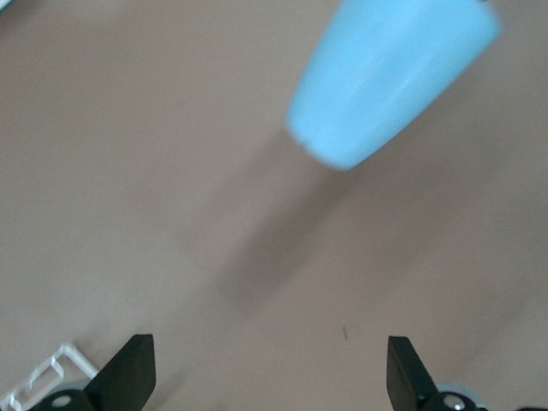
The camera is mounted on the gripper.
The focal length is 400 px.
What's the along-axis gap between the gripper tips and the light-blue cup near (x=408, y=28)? 11.4 cm
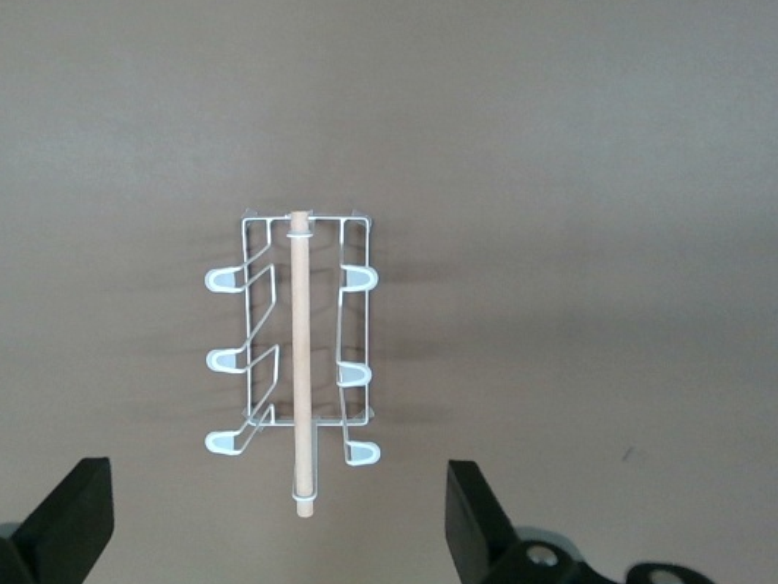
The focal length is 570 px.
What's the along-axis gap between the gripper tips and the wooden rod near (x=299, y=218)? 26.9 cm
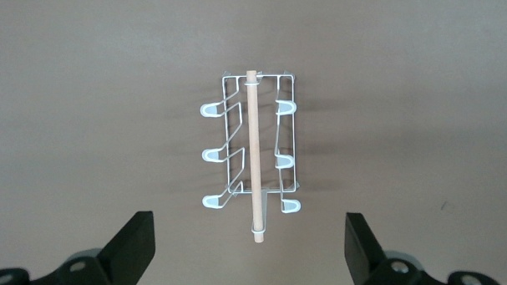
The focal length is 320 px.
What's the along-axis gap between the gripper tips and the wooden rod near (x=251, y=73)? 28.1 cm
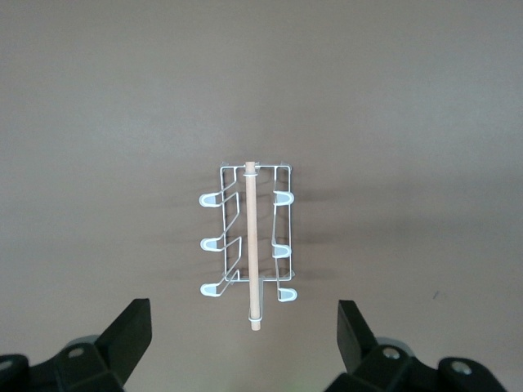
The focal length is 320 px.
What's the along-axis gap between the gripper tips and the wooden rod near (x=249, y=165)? 27.7 cm
